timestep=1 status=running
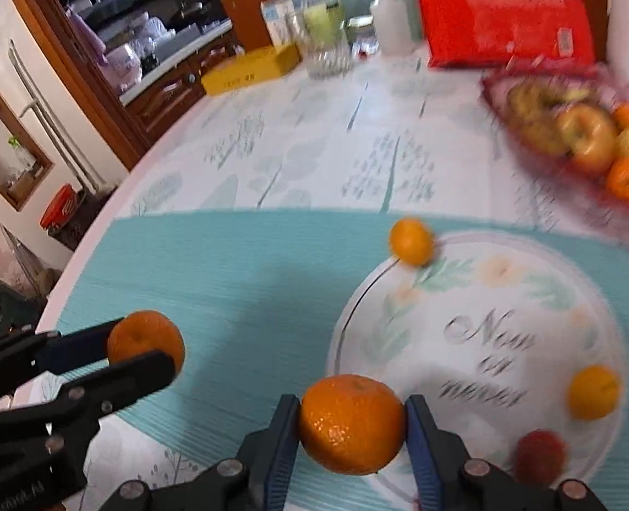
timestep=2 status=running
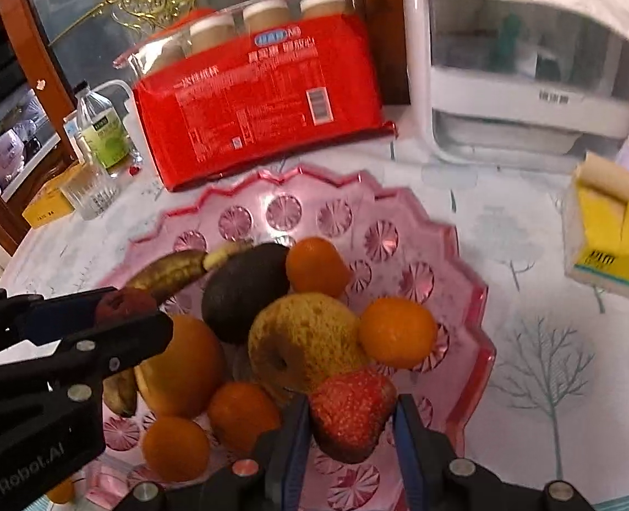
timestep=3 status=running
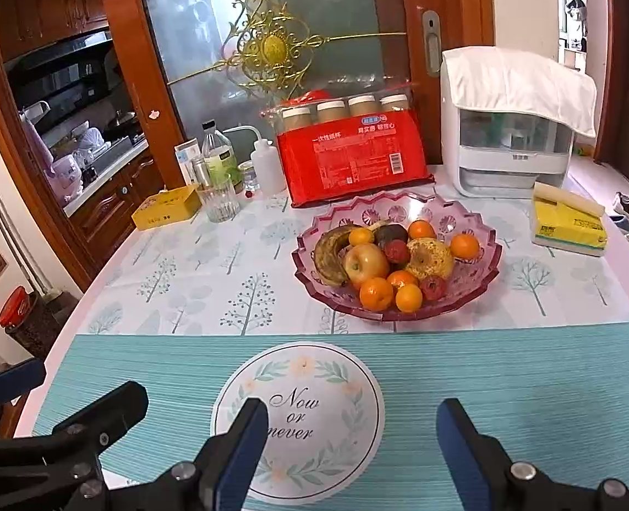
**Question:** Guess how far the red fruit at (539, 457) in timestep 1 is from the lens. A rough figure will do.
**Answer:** about 11 centimeters

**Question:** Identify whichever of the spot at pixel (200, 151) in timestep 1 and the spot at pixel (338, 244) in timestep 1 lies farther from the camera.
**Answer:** the spot at pixel (200, 151) in timestep 1

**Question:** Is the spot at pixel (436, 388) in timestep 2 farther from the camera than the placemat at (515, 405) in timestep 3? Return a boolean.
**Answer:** false

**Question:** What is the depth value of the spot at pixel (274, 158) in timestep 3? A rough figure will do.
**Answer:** about 73 centimeters

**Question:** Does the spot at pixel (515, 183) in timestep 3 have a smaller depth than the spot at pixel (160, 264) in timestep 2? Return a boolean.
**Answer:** false

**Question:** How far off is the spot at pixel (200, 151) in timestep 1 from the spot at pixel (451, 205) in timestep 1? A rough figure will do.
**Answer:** about 37 centimeters

